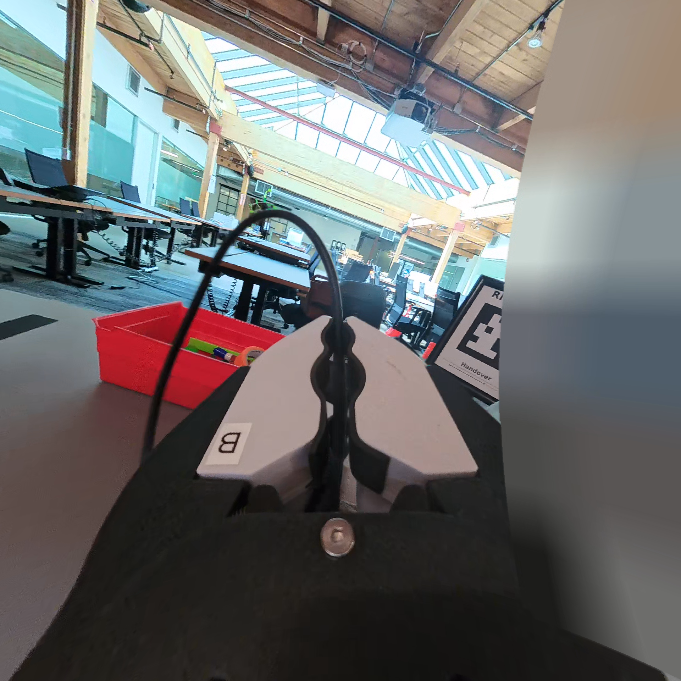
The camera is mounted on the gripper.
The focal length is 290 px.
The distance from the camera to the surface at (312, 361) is 0.097 m.
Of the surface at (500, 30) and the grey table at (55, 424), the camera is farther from the surface at (500, 30).
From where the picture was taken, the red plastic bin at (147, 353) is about 0.422 m away.
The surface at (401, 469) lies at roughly 0.065 m from the camera.
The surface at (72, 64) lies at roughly 3.150 m from the camera.
